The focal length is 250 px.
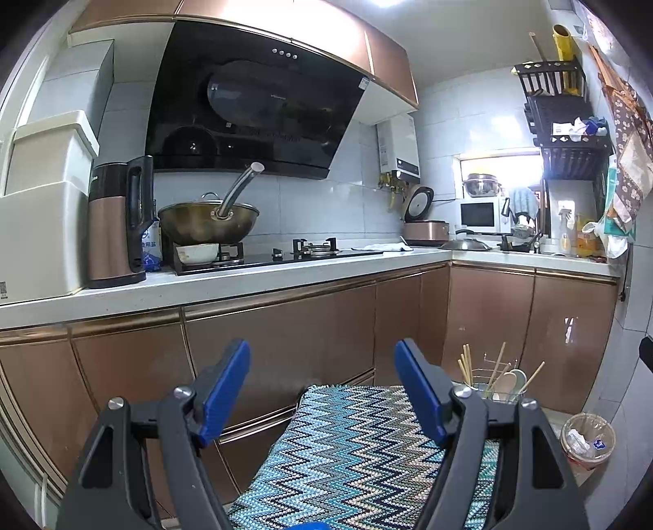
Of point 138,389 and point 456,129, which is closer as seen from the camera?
point 138,389

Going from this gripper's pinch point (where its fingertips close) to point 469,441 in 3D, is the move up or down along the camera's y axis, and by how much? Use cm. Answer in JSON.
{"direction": "down", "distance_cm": 1.7}

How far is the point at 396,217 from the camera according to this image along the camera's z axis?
5.641 ft

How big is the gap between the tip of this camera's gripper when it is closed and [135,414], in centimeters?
10.0

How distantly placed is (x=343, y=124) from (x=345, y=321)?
909 millimetres

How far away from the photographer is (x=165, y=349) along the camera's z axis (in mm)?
408

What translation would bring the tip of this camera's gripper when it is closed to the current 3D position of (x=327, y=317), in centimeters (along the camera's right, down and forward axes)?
(1.0, 8.1, 53.3)

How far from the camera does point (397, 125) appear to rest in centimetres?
145.4

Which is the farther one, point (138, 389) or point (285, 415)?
point (285, 415)

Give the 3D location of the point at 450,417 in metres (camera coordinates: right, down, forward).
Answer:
(0.046, 0.052, 0.071)

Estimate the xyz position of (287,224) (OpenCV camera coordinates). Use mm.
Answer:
(-177, -247, 1202)

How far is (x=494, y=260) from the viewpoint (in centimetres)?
95.4

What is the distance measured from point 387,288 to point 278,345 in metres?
0.420

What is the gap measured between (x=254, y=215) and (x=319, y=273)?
285 millimetres

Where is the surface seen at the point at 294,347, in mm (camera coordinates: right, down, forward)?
(-71, 184, 607)

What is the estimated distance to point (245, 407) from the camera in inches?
20.90

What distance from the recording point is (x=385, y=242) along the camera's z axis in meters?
1.667

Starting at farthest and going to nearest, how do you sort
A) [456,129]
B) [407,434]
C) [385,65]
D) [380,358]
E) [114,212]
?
[456,129] → [385,65] → [380,358] → [407,434] → [114,212]

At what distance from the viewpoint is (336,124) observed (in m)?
1.013

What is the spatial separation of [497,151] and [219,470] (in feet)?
7.068

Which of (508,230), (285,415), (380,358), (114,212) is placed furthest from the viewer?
(508,230)

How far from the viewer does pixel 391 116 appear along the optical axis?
132.8 centimetres

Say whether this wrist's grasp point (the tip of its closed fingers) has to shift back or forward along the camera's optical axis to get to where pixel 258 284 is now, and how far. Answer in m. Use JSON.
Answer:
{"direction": "forward", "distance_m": 0.396}

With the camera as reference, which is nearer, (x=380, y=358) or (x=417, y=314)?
(x=380, y=358)

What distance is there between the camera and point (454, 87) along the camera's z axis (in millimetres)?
1334

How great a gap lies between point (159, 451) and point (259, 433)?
0.278m

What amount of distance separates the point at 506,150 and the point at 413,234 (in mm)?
939
